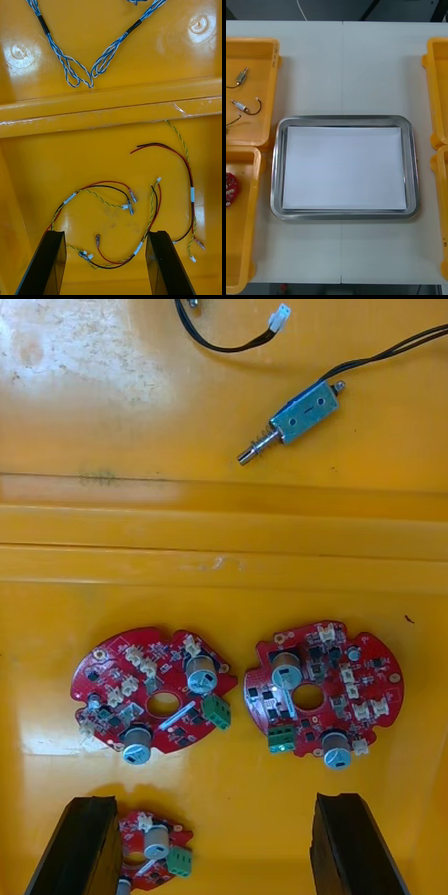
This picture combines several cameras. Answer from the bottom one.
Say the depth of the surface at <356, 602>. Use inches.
Estimated at 9.7in.

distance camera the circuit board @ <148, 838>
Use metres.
0.277m or so.

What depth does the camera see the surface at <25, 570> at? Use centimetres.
It's 16.8cm away.

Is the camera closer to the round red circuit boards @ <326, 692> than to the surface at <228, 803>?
yes

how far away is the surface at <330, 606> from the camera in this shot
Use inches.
Around 9.7in.

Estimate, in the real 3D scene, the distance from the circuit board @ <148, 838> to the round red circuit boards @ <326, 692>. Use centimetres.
Straight line: 14.9cm.

